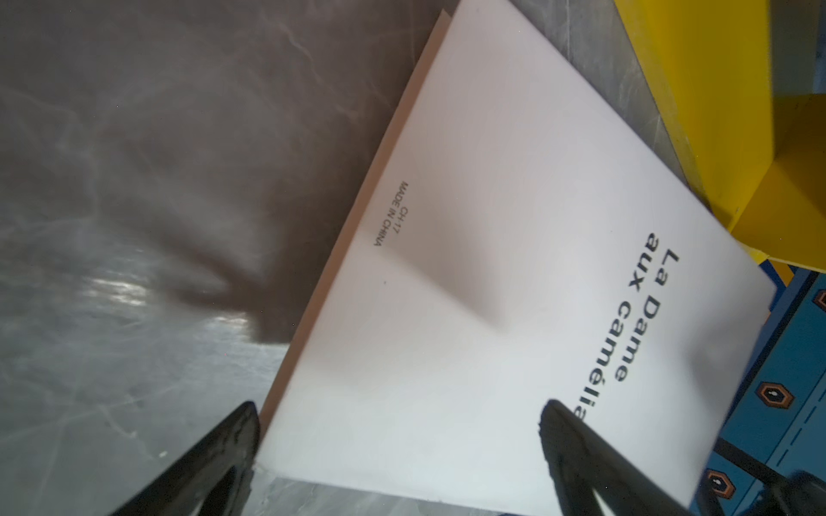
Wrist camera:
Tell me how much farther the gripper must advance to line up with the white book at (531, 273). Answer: roughly 0.044 m
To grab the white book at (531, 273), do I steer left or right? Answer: right
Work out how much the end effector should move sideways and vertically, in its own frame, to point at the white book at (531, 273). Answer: right by 0.056 m and up by 0.025 m
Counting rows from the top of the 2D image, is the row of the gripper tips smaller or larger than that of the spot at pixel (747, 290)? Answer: larger
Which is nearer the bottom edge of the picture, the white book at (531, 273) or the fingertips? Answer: the fingertips
